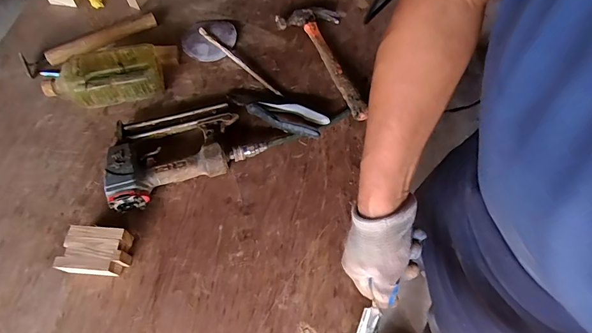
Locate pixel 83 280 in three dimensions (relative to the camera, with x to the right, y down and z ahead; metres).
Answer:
(-0.322, 0.172, 0.523)

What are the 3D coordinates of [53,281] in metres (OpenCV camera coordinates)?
(-0.363, 0.171, 0.516)

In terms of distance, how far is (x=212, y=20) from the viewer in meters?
0.78

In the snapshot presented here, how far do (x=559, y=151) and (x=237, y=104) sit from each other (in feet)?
1.72

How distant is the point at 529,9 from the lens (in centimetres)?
23.0

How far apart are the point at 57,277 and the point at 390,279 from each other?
0.48 m

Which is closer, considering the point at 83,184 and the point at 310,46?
the point at 83,184

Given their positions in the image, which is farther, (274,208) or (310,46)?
(310,46)

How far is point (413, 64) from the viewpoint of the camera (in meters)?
0.36

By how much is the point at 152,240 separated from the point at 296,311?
0.25 metres

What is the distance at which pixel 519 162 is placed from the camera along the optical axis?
0.26 meters

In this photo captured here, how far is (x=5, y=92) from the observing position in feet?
2.15

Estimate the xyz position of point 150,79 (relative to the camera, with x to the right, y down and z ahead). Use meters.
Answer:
(-0.263, -0.157, 0.628)

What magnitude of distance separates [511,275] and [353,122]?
360mm

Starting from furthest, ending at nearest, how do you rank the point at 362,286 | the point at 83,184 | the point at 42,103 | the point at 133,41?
the point at 133,41, the point at 42,103, the point at 83,184, the point at 362,286

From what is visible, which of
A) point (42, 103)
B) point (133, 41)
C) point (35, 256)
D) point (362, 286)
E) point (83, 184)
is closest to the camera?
point (362, 286)

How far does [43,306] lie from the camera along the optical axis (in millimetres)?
503

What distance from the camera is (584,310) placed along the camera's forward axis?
0.937ft

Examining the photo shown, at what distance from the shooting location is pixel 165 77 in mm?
688

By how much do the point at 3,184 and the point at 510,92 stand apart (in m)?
0.72

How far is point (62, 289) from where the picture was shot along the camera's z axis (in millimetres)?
514

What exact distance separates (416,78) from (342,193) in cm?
27.0
